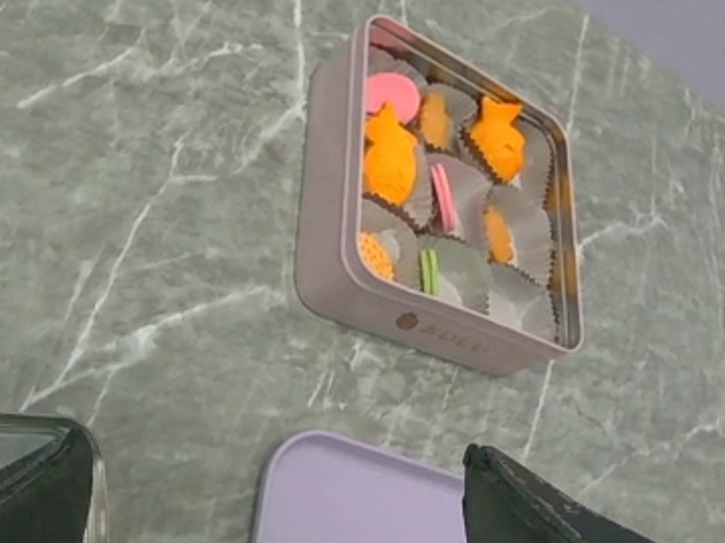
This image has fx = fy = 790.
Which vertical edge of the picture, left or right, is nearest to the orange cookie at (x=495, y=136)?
right
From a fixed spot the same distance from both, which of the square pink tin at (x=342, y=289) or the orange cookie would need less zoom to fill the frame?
the square pink tin
